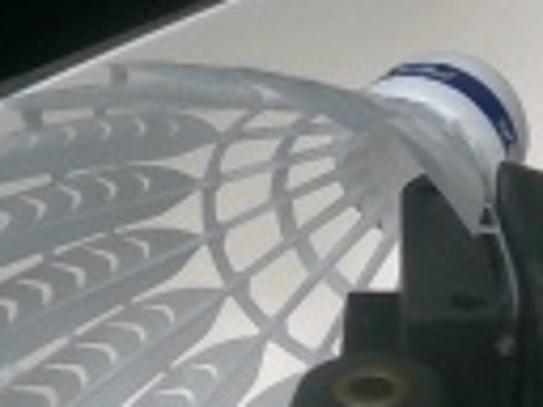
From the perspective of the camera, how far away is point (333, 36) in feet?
1.00

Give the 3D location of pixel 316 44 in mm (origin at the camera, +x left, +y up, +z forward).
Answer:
(-16, 52, 303)

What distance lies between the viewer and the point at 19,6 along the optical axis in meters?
1.29

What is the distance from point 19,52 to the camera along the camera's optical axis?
134.3 centimetres

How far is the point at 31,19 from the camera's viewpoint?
4.319 ft

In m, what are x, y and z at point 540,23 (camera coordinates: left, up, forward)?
(-0.096, 0.064, 0.317)

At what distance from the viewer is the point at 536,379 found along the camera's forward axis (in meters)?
0.08

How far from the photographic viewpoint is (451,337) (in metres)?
0.08

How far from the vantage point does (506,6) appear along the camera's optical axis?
320 mm

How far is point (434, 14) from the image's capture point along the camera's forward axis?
31.9 centimetres
